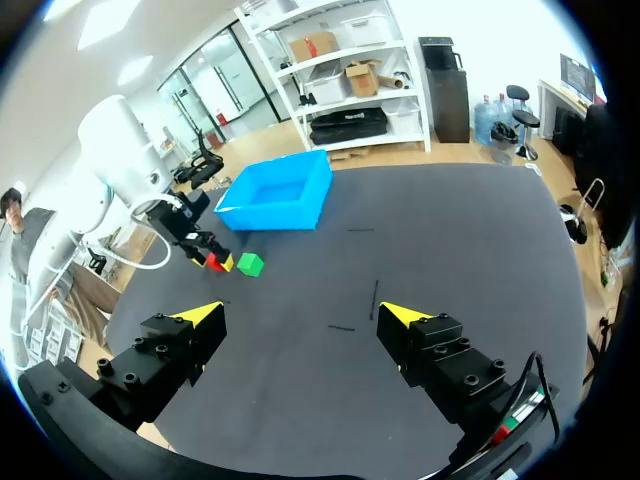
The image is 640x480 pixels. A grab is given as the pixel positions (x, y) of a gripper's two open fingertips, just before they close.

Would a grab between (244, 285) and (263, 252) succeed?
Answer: Yes

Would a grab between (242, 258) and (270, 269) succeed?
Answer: No

